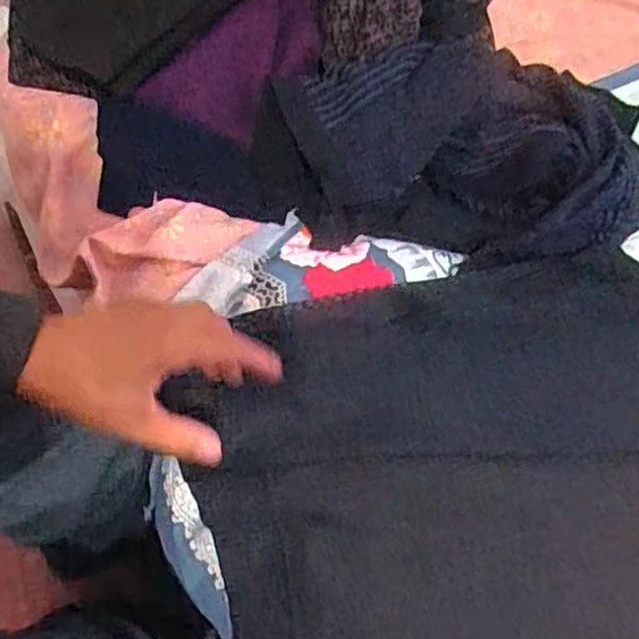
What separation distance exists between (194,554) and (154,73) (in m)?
0.400

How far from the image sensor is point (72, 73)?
64.0 cm

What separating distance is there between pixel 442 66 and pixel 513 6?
20.6 centimetres

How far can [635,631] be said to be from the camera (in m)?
0.527

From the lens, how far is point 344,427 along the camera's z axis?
55.3 cm

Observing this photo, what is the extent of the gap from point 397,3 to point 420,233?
19.4 cm

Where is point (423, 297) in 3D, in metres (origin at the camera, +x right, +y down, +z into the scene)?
(0.087, -0.019, 0.621)

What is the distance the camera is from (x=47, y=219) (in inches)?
26.08

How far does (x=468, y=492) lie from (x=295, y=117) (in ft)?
1.108

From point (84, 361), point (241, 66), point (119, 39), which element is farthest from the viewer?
point (119, 39)

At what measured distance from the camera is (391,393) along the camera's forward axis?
570mm

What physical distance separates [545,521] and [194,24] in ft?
1.561

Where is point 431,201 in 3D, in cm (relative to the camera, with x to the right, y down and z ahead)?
(9.7, -10.5, 63.8)

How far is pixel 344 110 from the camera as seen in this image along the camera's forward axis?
0.614 m

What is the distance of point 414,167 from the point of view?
631 millimetres

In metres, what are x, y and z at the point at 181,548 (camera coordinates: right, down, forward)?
(-0.114, 0.186, 0.579)

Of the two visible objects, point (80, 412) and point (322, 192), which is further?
point (322, 192)

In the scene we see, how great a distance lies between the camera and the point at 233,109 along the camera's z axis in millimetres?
617

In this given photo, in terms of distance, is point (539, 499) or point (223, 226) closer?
point (539, 499)

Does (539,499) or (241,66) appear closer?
(539,499)

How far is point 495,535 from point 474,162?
12.08 inches

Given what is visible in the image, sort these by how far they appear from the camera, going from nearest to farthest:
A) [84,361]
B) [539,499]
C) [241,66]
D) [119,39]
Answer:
[84,361]
[539,499]
[241,66]
[119,39]

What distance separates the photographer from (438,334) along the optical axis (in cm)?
60.1
